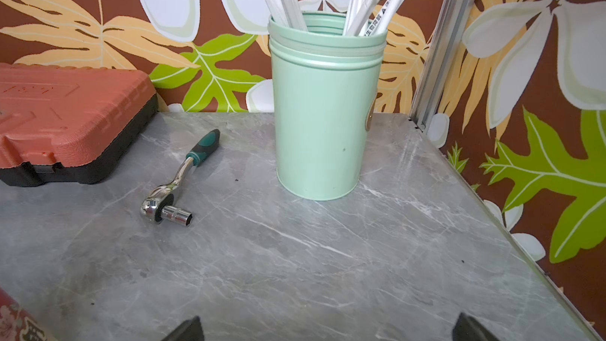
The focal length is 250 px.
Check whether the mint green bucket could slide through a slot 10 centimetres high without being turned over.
no
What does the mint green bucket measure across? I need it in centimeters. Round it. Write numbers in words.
nine centimetres
